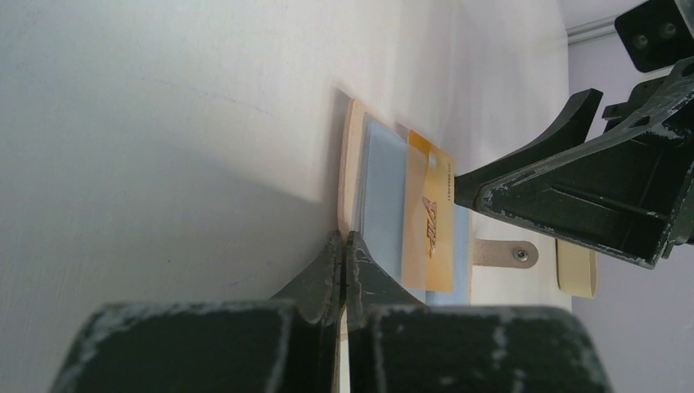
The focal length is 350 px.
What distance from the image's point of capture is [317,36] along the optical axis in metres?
0.152

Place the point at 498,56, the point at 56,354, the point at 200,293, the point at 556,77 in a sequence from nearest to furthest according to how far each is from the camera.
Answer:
the point at 56,354 → the point at 200,293 → the point at 498,56 → the point at 556,77

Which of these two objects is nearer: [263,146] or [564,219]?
[263,146]

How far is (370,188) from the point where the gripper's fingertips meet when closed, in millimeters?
29

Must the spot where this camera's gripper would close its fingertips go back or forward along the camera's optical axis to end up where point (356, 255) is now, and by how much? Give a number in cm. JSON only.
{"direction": "back", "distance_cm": 3.5}

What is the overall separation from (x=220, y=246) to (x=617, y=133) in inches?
7.10

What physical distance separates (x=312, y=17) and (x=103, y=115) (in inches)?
3.75

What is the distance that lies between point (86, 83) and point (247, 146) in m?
0.048

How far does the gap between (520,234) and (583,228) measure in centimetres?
24.0

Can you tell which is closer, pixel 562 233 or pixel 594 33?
pixel 562 233

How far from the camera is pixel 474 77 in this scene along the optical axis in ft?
0.976

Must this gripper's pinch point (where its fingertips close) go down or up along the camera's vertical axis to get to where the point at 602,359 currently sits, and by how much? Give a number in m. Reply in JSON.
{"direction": "down", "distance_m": 0.287}

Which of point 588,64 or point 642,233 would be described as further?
point 588,64

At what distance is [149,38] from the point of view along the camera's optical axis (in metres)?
0.099

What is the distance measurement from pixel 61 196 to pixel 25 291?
0.072ft

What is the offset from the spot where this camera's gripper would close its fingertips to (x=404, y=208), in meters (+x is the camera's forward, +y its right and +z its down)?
(0.034, 0.031, -0.012)

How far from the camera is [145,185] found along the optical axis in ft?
0.319

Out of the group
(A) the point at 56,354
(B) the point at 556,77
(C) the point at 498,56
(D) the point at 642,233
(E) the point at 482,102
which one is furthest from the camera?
(B) the point at 556,77

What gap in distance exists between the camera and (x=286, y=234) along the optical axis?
0.136 metres

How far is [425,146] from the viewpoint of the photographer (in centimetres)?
20.3

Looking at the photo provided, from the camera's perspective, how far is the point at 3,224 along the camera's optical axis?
7.5cm

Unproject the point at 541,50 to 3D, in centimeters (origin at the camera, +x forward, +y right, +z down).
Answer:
(52.8, 29.2, -22.3)

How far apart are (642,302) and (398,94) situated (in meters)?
0.707

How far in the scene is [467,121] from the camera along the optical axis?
0.283 metres

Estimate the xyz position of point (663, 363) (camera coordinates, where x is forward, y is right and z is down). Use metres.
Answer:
(0.605, 0.545, 0.287)

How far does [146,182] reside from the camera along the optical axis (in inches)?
3.84

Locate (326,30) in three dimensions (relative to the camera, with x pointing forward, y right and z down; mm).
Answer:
(157, -10, -75)
